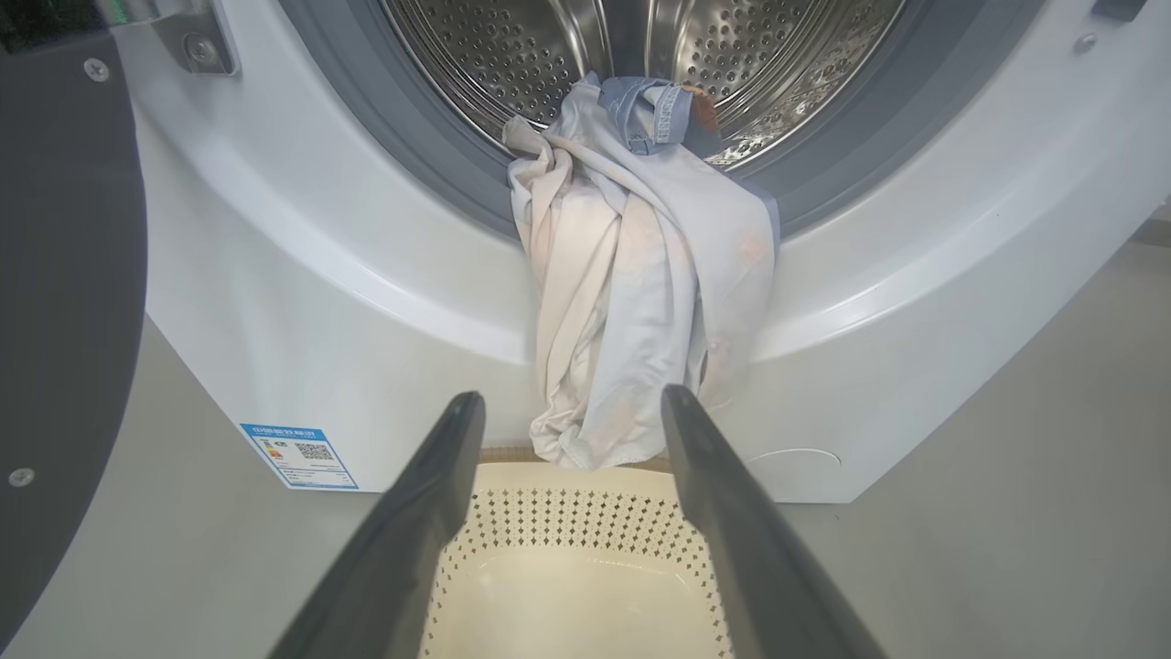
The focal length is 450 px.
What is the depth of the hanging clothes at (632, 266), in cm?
23.8
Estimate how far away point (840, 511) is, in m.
0.448
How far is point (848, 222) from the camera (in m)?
0.242
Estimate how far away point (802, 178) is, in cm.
22.9
